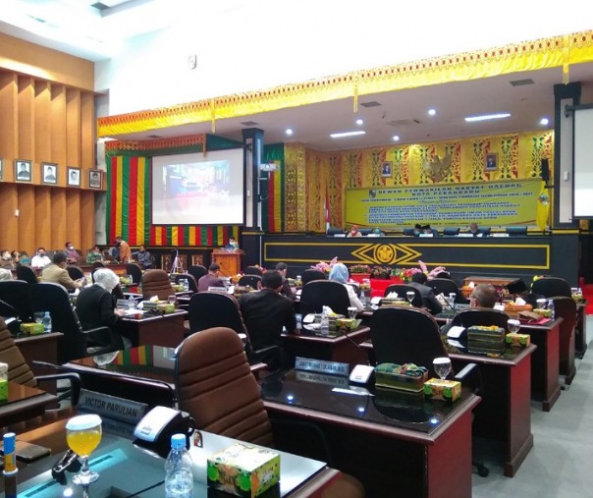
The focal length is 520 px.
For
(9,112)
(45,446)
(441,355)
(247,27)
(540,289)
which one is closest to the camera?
(45,446)

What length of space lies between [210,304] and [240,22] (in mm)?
7868

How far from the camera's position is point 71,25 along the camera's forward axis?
37.9ft

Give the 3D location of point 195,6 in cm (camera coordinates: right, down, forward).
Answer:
(-198, -476, 1026)

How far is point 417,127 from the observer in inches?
436

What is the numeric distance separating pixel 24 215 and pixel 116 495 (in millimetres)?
12607

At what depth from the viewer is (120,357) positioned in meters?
2.78

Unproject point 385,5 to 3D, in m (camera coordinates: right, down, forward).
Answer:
(1.42, -3.88, 8.34)

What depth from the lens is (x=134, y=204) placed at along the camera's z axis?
13.0 meters

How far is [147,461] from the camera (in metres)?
1.43

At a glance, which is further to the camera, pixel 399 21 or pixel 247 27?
pixel 247 27

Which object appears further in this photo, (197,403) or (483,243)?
(483,243)

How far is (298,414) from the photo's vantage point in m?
2.03

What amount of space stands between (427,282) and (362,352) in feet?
5.25

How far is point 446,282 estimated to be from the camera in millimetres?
5254

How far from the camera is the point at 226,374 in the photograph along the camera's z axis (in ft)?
6.49

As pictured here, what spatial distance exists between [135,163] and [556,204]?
9.41 meters

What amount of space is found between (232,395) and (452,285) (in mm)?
3721

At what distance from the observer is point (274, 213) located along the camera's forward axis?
1230 centimetres

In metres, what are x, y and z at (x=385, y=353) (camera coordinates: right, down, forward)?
(0.49, 0.58, 2.90)

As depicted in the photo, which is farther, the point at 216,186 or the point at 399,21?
the point at 216,186

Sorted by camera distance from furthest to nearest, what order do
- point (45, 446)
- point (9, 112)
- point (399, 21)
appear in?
point (9, 112) > point (399, 21) > point (45, 446)

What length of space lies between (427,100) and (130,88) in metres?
6.86
